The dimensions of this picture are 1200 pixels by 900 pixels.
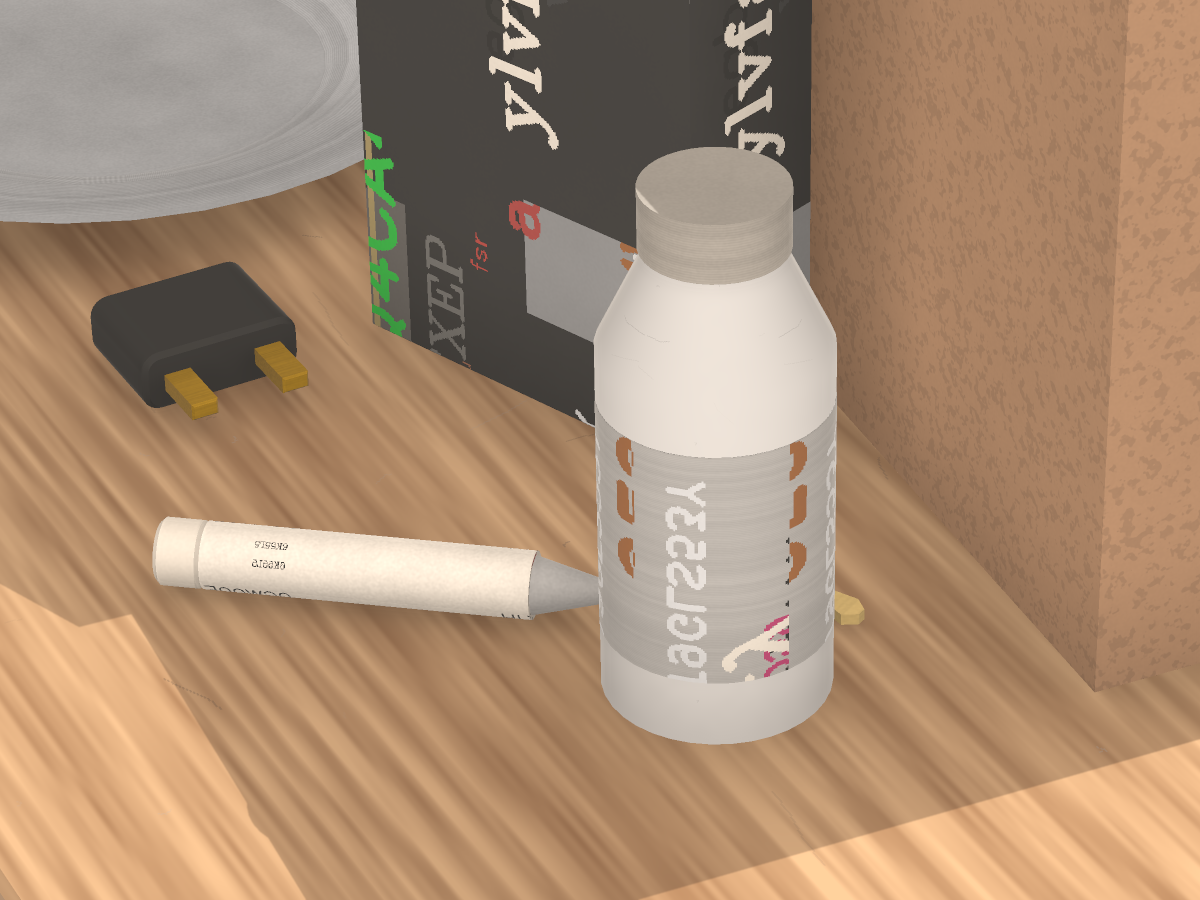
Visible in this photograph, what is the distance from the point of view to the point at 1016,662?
0.947 metres

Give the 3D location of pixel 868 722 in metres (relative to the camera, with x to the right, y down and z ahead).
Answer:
(0.054, 0.055, 0.930)

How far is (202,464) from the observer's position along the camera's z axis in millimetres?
1014

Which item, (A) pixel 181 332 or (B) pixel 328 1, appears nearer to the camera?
(A) pixel 181 332

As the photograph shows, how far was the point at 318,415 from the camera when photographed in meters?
1.030

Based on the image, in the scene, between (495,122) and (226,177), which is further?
(226,177)

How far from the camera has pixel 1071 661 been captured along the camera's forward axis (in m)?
0.944

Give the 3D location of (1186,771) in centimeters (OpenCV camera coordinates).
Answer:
(11.6, 6.3, 91.5)

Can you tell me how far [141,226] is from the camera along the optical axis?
110.1cm

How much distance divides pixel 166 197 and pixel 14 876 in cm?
23.9

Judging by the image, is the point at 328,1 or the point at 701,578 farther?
the point at 328,1

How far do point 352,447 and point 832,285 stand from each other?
0.364 feet

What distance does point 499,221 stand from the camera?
101.4 centimetres

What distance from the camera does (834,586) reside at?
930mm

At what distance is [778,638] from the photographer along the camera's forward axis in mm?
915

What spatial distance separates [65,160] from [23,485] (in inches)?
5.36

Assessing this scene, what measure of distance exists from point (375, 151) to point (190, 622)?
12.9 centimetres
